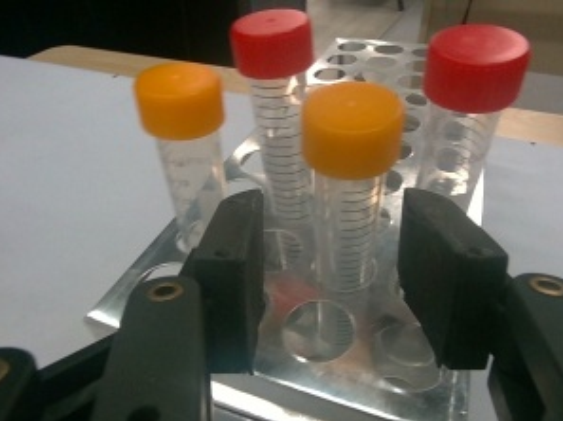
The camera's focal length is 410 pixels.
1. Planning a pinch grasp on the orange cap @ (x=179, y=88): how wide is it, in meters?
0.019 meters, roughly.
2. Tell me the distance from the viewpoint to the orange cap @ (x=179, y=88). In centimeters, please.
Somewhere near 9.4 centimeters.
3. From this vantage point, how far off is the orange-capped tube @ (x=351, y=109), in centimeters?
Approximately 8.1 centimeters.
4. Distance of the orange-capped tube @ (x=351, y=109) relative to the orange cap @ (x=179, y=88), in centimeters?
About 4.1 centimeters apart.
